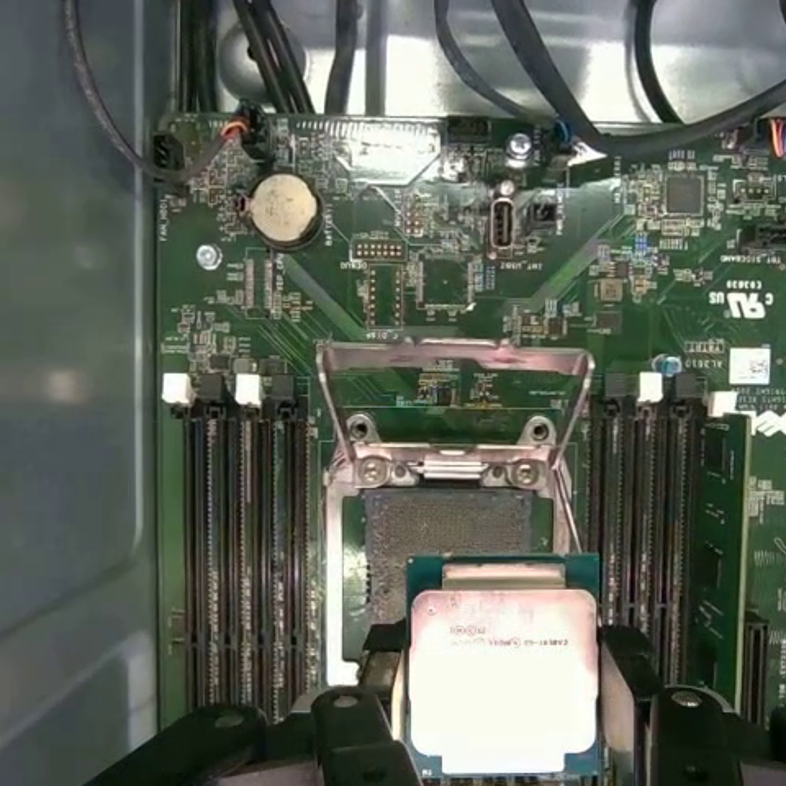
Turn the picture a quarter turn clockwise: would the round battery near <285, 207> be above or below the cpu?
above
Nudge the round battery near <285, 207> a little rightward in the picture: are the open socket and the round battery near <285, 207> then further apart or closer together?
closer together
